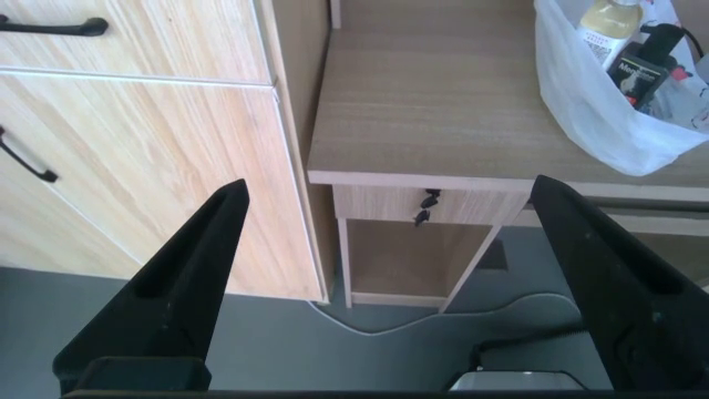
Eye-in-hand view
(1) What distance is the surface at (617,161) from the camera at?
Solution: In this image, the depth of the surface at (617,161) is roughly 443 millimeters.
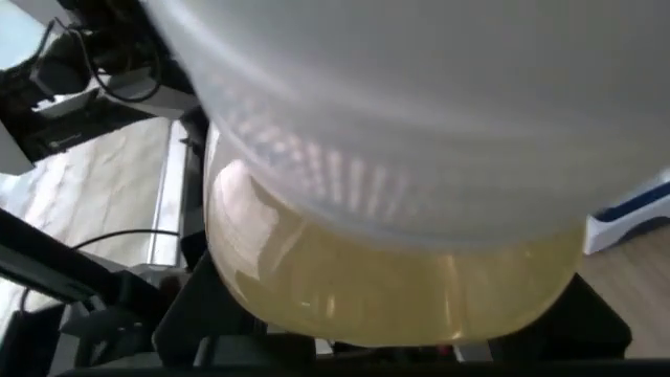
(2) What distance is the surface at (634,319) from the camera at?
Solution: In this image, the depth of the surface at (634,319) is roughly 312 millimeters.
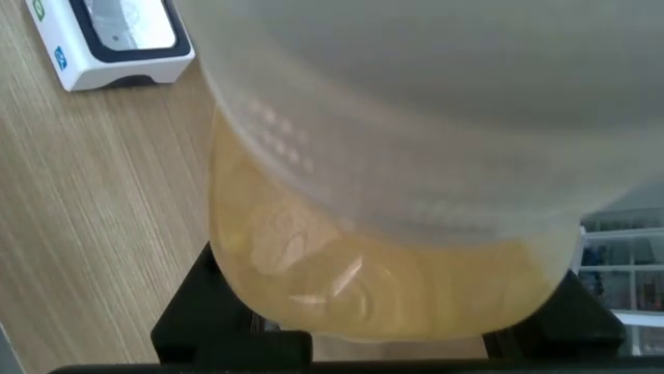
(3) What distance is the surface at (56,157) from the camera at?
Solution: In this image, the depth of the surface at (56,157) is roughly 299 millimeters.
